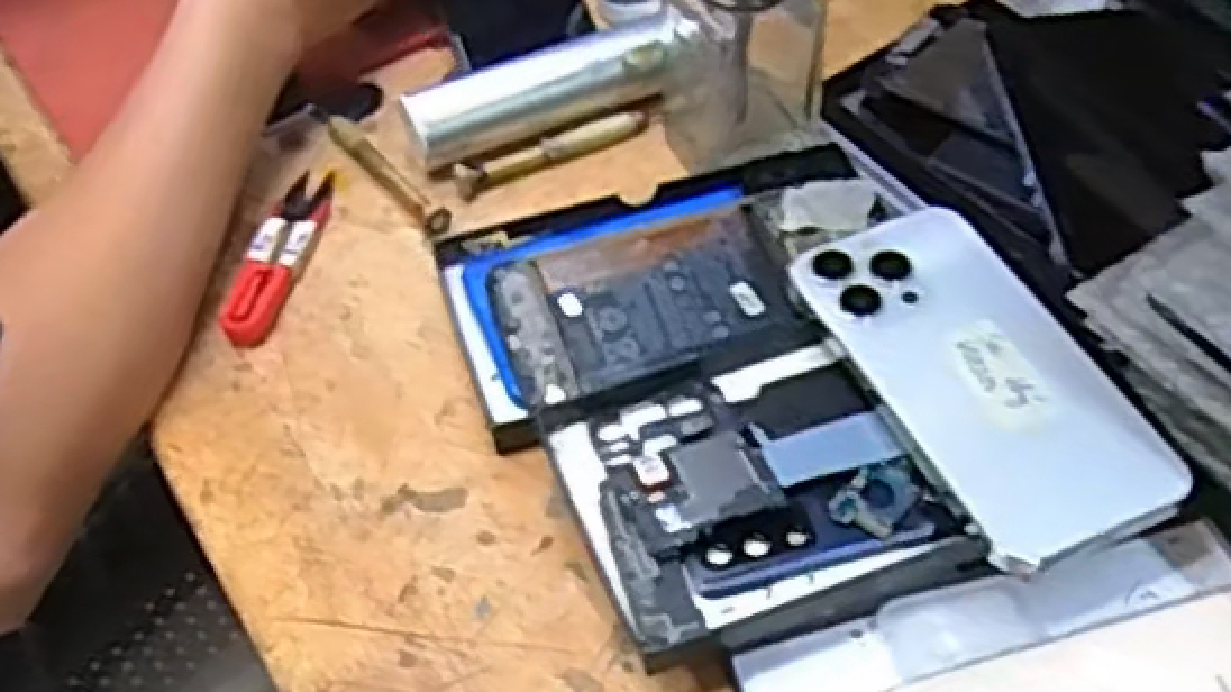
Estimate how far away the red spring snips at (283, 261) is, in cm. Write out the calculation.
Edges: (327, 175), (237, 349)
Physical size ≈ 8.2 cm
Size in pixels = √((327 - 237)² + (349 - 175)²) = 196 px
Focal length ≈ 1320 px
Distance from the camera = focal length × physical size / size in pixels = 1320 × 8.2 / 196 = 55.2 cm
